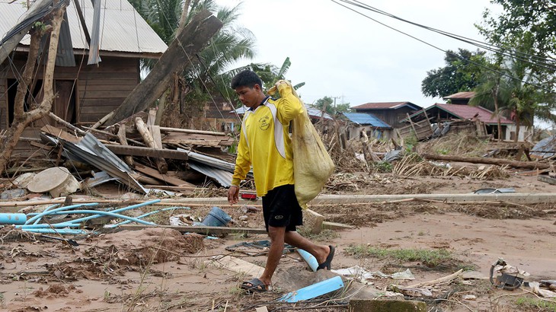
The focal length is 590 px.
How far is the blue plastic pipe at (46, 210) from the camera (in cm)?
821.1
